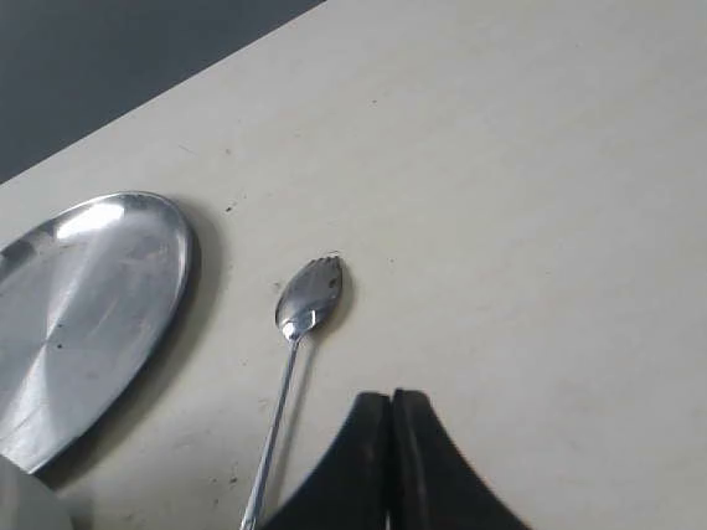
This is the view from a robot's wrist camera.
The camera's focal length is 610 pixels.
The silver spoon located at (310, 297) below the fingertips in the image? no
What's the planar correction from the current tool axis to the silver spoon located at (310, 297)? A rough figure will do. left: 4 cm, then down: 6 cm
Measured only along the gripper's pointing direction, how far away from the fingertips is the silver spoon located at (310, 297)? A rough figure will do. about 21 cm
